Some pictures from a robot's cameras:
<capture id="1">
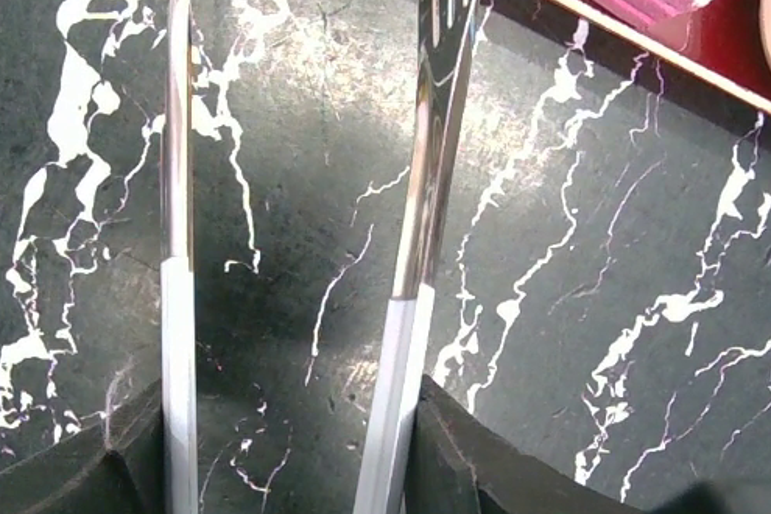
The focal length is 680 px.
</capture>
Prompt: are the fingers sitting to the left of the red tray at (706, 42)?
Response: Yes.

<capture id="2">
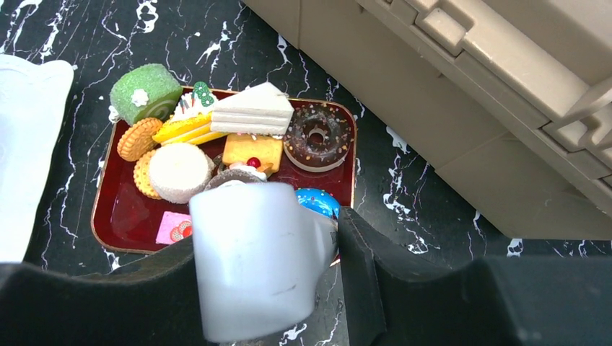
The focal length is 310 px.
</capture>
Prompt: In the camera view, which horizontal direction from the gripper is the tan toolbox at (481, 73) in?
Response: Right.

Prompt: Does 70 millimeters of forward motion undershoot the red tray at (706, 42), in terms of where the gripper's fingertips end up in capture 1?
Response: Yes.

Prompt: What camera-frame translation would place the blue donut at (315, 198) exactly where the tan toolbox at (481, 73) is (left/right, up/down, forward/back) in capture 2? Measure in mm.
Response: Right: 86 millimeters / up: 76 millimeters / back: 121 millimeters.

